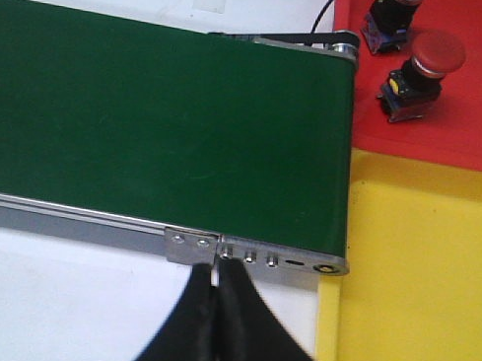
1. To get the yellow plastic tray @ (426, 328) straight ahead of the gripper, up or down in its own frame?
Shift down.
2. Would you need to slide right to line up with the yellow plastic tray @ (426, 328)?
Yes.
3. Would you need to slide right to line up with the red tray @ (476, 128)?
Yes.
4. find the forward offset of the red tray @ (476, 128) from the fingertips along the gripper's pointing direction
The red tray @ (476, 128): 306 mm.
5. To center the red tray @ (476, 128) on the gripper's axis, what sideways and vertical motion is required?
It's 219 mm to the right and 45 mm down.
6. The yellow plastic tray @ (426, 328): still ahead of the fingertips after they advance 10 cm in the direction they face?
Yes.
